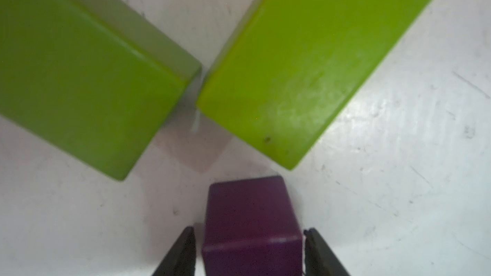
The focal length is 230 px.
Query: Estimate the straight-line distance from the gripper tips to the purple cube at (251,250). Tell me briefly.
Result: Close to 2.9 centimetres.
